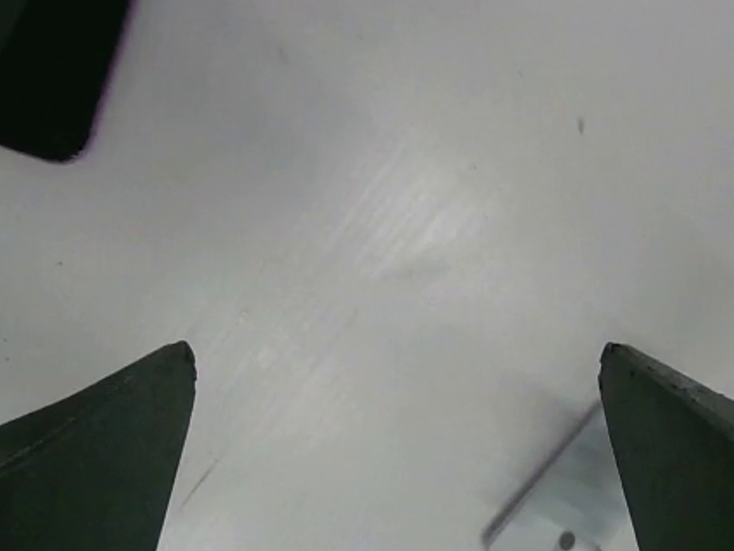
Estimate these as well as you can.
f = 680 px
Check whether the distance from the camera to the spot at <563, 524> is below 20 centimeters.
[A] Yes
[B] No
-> B
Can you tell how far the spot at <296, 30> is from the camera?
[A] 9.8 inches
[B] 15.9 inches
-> A
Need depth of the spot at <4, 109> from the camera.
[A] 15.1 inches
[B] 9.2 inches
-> B
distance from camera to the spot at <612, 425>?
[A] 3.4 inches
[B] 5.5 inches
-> B
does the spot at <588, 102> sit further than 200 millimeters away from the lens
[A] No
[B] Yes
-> B
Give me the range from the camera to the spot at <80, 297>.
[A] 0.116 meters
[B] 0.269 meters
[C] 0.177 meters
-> B
